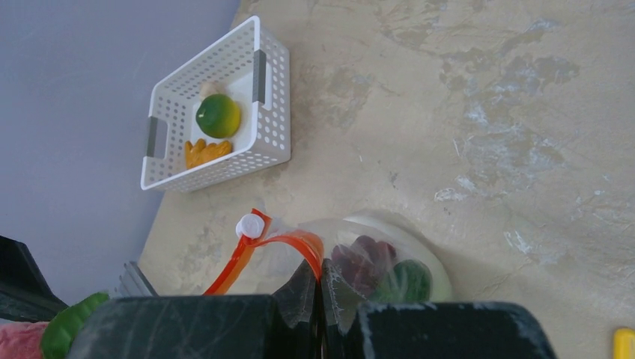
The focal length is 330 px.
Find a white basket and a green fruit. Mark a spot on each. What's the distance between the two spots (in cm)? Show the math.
White basket: pixel (243, 63), depth ≈ 55.4 cm
Green fruit: pixel (219, 110), depth ≈ 53.5 cm
Offset across the image ≈ 9.2 cm
Depth offset = 55.4 − 53.5 = 1.9 cm
Straight-line distance = √(offset across the image² + depth offset²) = √(9.2² + 1.9²) = 9.4 cm
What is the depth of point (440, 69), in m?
0.366
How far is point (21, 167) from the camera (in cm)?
52.5
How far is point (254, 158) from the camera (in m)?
0.451
